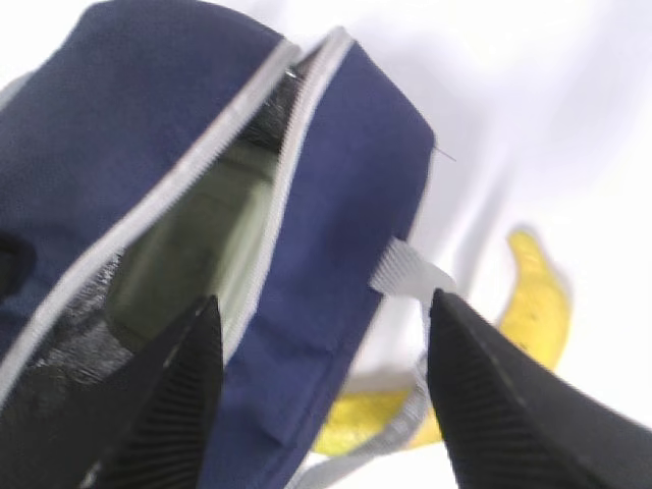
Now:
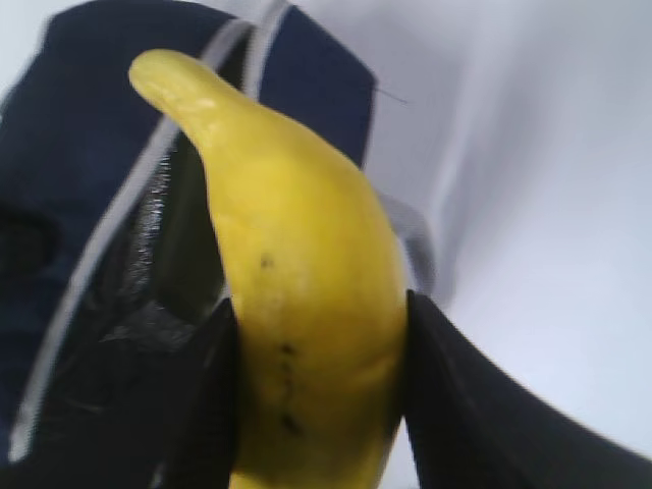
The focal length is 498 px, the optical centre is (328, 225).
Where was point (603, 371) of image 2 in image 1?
out of view
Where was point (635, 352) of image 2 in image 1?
out of view
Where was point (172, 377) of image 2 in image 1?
on the gripper
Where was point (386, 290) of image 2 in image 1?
moved
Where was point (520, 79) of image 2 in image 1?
out of view
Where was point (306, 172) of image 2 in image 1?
moved
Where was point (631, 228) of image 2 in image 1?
out of view
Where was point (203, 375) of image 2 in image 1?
on the gripper
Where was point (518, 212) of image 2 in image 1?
out of view
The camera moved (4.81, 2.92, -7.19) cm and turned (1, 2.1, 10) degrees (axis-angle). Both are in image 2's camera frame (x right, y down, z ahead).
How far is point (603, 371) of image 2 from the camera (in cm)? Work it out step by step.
In image 1: out of view, so can't triangulate
Estimated depth ≈ 29.7 cm
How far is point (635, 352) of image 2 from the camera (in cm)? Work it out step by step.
In image 1: out of view, so can't triangulate
Estimated depth ≈ 29.1 cm
